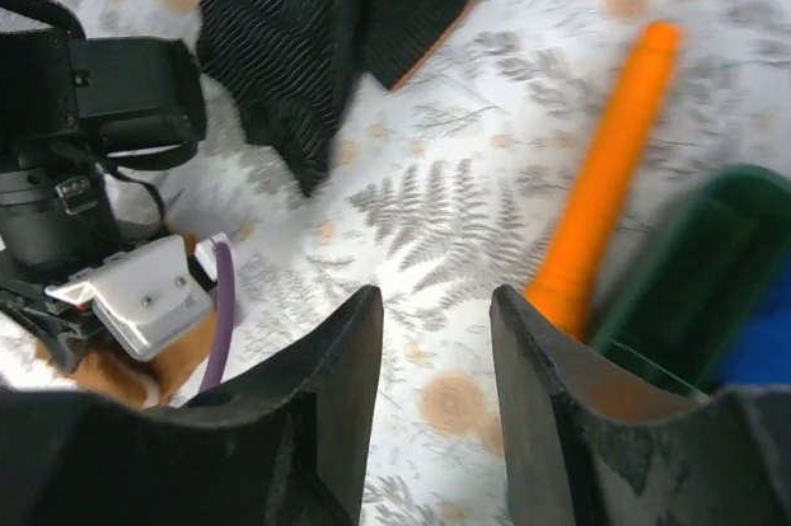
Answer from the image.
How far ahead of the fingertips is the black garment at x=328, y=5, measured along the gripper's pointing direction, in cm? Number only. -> 26.6
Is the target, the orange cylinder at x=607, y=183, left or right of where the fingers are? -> right
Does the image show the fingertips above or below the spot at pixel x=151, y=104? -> below
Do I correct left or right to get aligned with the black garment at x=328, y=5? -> left
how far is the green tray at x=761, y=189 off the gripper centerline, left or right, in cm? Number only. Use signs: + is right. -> +17.5
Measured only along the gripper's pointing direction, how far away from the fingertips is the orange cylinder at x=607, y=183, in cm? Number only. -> 15.6
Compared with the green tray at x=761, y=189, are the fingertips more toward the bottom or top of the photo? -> bottom
